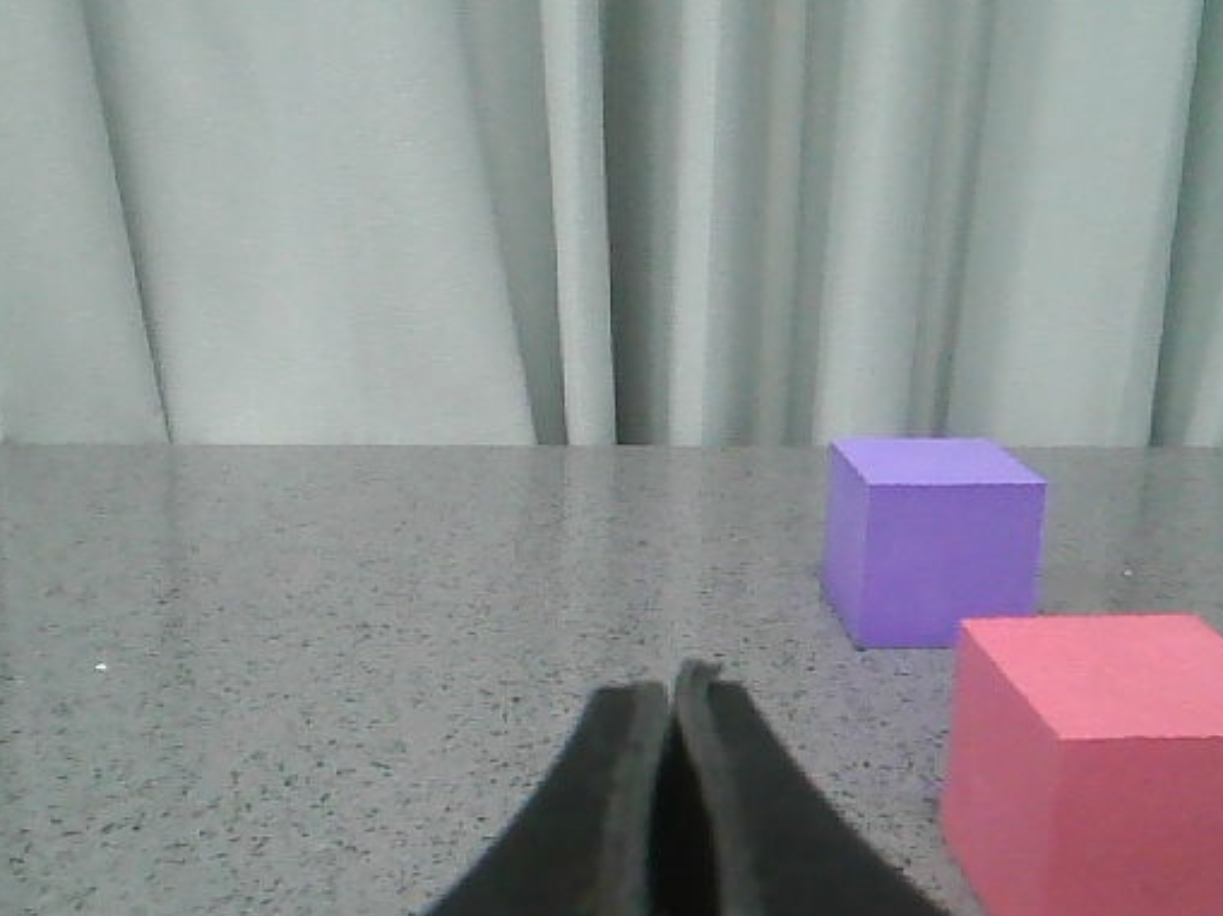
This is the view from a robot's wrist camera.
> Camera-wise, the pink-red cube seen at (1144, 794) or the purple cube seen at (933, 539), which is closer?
pink-red cube
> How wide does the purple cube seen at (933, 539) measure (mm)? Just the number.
79
